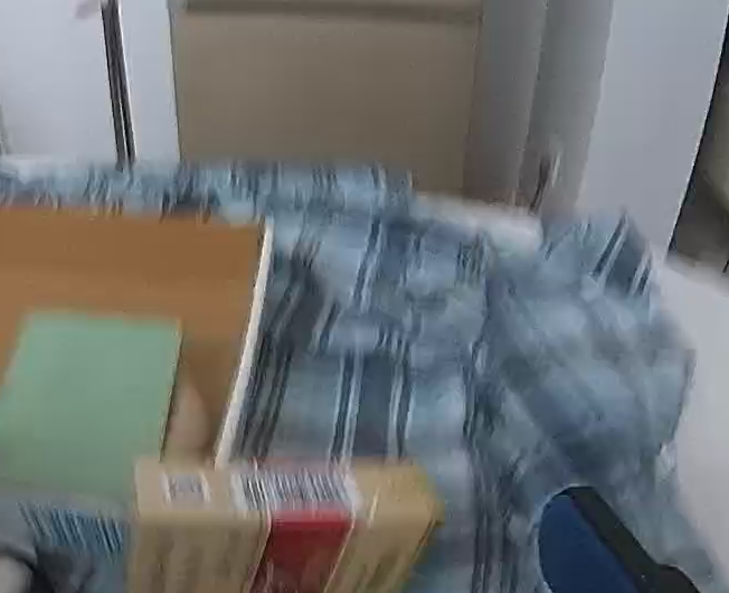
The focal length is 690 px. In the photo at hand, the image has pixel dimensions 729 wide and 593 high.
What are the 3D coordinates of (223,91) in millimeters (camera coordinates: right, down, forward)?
(-236, -353, 1127)

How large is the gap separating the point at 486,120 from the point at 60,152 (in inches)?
45.18

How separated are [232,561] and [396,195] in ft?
1.069

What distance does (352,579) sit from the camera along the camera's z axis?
193 millimetres

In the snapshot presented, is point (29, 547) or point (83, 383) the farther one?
point (83, 383)

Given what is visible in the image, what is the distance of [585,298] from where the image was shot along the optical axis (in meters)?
0.318

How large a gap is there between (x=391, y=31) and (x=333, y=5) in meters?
0.103

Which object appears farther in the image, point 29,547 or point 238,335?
point 238,335

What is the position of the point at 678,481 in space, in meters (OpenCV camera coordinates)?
(0.143, 0.081, 0.278)

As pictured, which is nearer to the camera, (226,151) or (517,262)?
(517,262)

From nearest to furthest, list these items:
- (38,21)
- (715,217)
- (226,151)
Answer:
(226,151) < (38,21) < (715,217)

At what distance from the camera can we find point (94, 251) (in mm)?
349

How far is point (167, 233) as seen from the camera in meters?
0.344

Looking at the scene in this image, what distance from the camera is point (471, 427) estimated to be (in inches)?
11.16

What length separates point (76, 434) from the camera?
0.765 ft

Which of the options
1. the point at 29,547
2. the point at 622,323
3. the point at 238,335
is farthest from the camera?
the point at 238,335

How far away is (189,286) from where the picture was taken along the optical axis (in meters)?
0.356

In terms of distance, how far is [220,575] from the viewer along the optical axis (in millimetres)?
176

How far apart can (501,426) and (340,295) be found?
12.8 centimetres

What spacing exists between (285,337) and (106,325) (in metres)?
0.092

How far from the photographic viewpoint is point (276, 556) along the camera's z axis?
17.7cm

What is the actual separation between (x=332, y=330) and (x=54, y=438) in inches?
6.01

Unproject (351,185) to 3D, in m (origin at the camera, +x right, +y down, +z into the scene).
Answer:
(-0.008, -0.077, 0.472)
